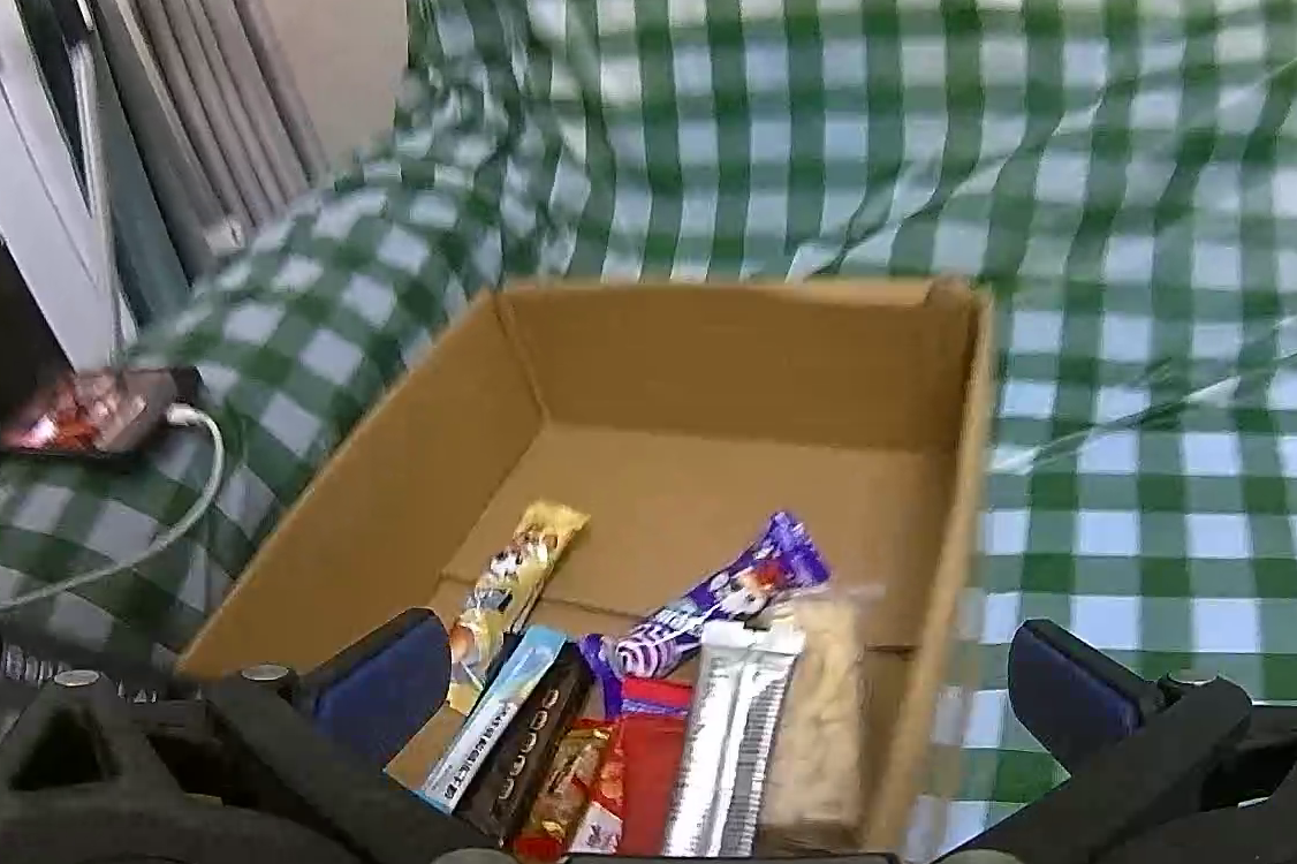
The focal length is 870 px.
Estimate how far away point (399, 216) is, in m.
0.584
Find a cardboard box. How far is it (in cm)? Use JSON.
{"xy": [683, 414], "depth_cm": 49.4}
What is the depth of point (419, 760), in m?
0.352
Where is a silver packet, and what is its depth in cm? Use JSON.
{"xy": [748, 668], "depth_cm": 32.6}
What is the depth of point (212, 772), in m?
0.076
